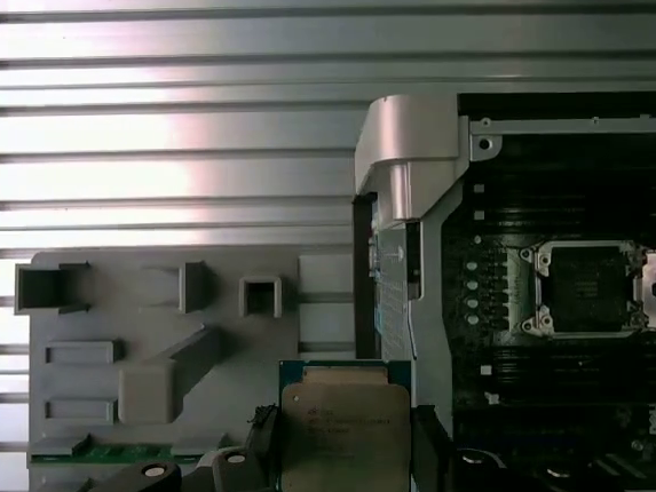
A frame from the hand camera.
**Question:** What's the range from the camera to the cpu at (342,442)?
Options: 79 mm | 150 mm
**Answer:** 150 mm

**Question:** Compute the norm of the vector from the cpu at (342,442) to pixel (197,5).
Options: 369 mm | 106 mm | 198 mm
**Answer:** 369 mm

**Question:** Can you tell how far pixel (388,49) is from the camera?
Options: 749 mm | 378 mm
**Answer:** 378 mm

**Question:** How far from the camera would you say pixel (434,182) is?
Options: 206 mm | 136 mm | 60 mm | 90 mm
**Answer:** 206 mm

